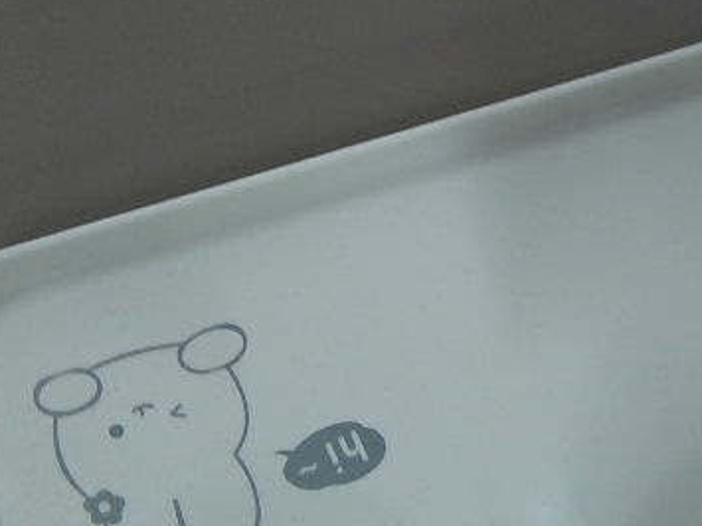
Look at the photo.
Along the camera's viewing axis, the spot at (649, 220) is 255 mm out.
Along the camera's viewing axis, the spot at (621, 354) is 253 mm out.
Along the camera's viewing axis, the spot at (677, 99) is 256 mm out.
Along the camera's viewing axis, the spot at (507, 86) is 261 mm out.
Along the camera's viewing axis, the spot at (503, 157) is 258 mm out.
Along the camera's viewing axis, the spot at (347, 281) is 259 mm out.
